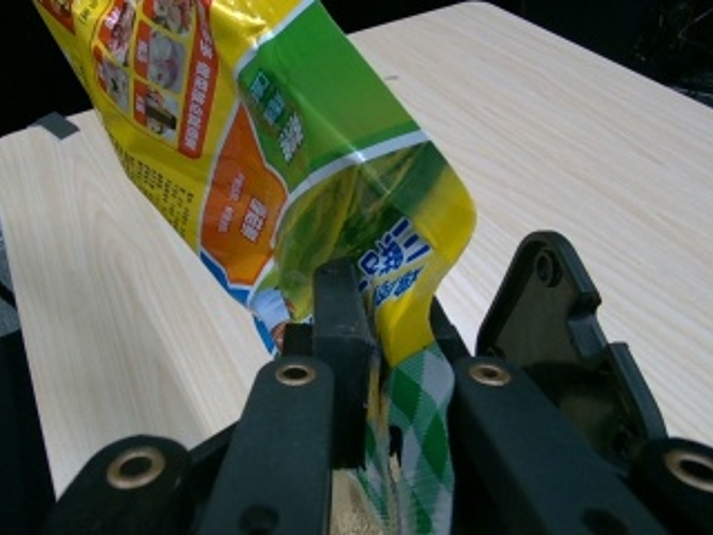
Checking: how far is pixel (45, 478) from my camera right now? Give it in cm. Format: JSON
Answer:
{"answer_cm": 30.9}
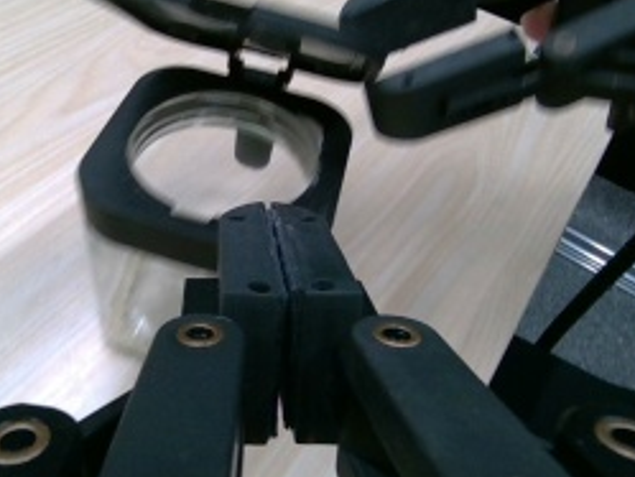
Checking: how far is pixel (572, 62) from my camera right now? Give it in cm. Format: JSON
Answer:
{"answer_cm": 14.6}
